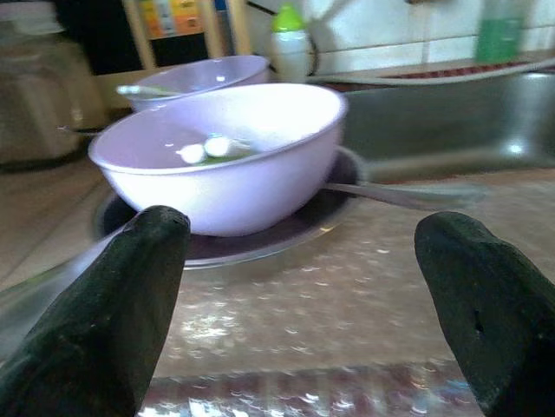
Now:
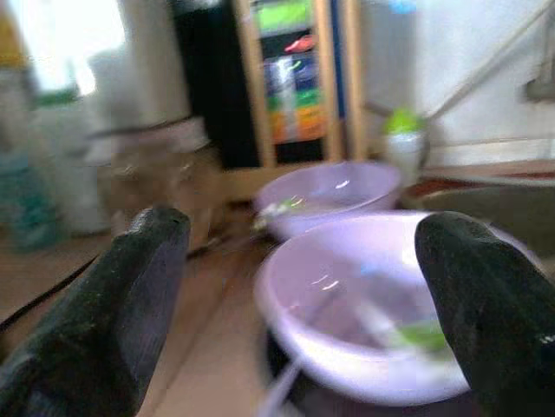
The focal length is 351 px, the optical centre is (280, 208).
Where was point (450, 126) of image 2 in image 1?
[339, 30]
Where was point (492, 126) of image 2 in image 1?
[378, 29]
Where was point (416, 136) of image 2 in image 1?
[302, 36]
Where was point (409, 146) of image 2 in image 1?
[296, 46]
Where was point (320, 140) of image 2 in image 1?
[202, 36]
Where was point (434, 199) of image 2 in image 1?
hidden
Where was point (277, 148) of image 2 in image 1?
[152, 44]
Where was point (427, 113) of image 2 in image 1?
[316, 14]
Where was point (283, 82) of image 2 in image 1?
out of view
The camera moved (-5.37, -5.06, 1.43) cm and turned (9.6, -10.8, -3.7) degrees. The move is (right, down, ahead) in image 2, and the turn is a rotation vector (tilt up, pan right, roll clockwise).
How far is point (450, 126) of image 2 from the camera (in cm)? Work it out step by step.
Same point in image 1: (339, 30)
Lens distortion: small
Corrected for the turn = (339, 30) rotated by (-9.6, 10.8, 3.7) degrees = (413, 98)
Disparity in x = 413 − 450 = -37 px
Pixels from centre = 413 − 280 = 133 px
Depth = (focal length × move right − pixels from centre × move ahead) ÷ disparity = (351 × (-5.37) − 133 × 1.43) ÷ (-37) = (-1884.87 − 190.19) ÷ (-37) = -2075.06 ÷ (-37) = 56.1 cm
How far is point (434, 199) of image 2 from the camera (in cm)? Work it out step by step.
Same point in image 1: hidden, so can't triangulate
Estimated depth ≈ 50.2 cm
